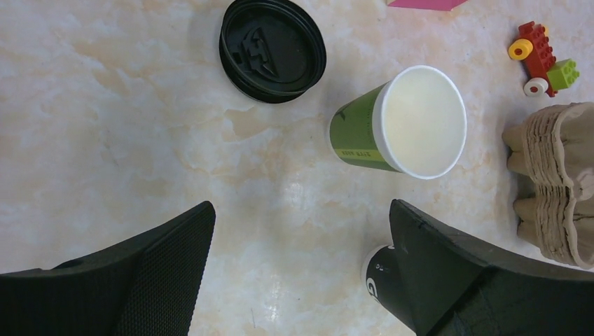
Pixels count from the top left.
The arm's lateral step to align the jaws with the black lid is 2.7 cm to the left.
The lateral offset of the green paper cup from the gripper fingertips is 7.3 cm to the right.
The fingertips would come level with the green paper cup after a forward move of 9.2 cm.
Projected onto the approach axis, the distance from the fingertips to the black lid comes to 17.4 cm.
